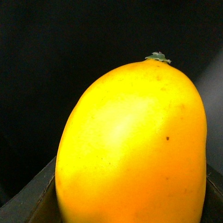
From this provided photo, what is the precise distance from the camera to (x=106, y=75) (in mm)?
75

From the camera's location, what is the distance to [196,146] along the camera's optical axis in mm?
65

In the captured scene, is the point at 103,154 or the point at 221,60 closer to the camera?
the point at 103,154

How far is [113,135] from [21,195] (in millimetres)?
40

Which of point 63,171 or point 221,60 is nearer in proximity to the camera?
point 63,171

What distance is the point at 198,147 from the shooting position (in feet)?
0.216

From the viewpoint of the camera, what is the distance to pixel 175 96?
0.064 metres

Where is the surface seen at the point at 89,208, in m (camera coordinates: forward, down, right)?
(0.060, 0.032, -0.007)

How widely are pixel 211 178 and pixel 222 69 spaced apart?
227mm

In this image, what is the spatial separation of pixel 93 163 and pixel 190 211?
0.127 ft

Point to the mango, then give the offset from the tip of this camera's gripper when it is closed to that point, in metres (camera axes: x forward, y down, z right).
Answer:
[134, 148], offset (-0.041, -0.012, 0.000)

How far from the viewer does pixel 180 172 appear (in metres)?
0.061

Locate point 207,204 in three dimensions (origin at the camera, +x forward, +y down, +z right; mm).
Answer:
(74, 38, 39)

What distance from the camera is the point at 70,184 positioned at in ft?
0.208

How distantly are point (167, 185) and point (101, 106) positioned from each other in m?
0.034

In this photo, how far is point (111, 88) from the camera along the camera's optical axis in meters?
0.067

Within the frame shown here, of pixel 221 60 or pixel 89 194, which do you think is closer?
pixel 89 194

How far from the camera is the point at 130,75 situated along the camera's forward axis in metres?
0.069
